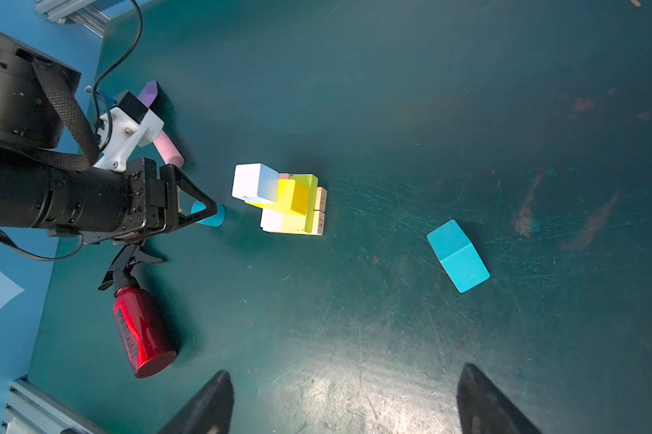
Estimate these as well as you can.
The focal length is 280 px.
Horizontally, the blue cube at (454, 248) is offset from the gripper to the right.
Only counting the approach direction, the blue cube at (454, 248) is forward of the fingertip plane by fourteen centimetres.
